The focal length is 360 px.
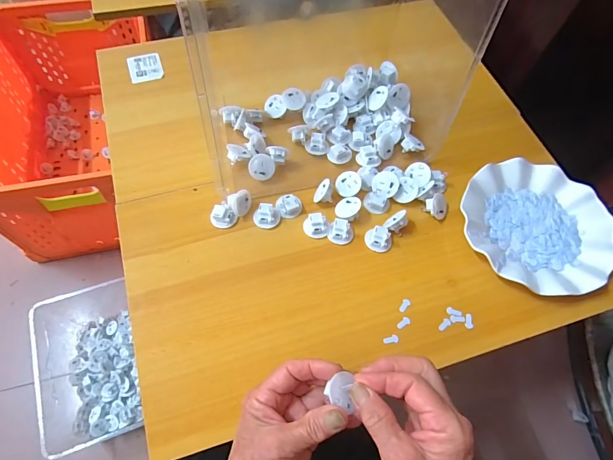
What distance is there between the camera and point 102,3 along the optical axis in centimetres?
62.7

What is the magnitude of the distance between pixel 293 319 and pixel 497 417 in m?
0.750

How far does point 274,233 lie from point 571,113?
118.8 cm

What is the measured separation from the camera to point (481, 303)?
42.8 cm

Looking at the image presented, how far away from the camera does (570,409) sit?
87.0 cm

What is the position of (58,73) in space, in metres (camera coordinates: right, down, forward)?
(-0.764, -0.478, 1.098)

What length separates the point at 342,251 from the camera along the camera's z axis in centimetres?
44.0

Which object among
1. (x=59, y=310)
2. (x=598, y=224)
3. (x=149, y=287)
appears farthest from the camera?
(x=59, y=310)

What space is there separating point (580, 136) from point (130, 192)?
1.307m

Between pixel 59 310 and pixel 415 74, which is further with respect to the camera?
pixel 59 310

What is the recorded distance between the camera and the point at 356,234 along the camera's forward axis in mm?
453

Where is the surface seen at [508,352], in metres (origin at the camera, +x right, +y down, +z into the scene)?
(0.513, 0.314, 0.933)

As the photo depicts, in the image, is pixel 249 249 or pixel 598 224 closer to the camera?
pixel 249 249

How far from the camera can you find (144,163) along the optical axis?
1.521 ft

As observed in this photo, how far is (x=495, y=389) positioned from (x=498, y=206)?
63.2 centimetres

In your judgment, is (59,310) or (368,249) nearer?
(368,249)

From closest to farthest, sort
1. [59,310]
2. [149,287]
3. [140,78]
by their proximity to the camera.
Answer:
1. [149,287]
2. [140,78]
3. [59,310]

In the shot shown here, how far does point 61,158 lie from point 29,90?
0.218 meters

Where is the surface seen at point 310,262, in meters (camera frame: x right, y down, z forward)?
(0.004, 0.040, 0.433)

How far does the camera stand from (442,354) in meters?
0.396

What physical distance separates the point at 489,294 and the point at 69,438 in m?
0.801

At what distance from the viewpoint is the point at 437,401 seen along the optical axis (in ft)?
0.860

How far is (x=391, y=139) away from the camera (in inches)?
19.83
